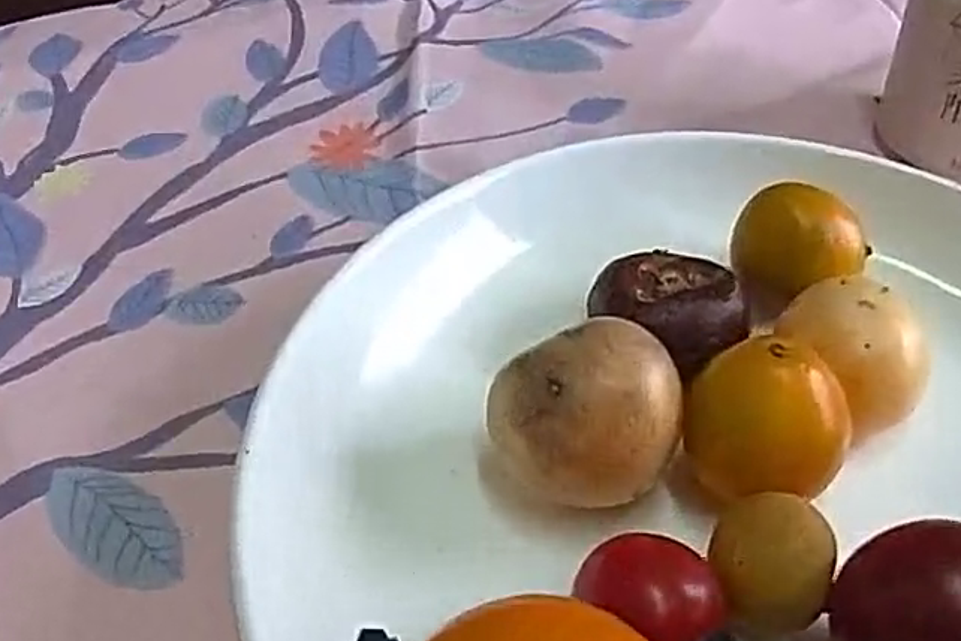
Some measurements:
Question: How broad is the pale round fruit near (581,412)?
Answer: 41 millimetres.

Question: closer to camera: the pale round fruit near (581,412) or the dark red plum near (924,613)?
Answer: The dark red plum.

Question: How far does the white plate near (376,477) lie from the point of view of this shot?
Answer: 202 millimetres.

